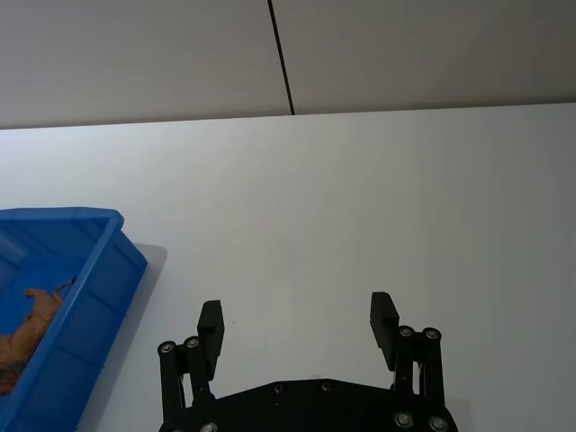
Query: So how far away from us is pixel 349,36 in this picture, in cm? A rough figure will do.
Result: It's 39 cm away.
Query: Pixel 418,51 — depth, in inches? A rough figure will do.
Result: About 15 in.
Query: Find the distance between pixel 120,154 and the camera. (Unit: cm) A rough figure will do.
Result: That's 51 cm.
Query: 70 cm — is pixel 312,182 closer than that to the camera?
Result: yes
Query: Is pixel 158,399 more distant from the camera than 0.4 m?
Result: no
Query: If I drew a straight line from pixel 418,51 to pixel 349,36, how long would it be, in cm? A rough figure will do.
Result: 8 cm
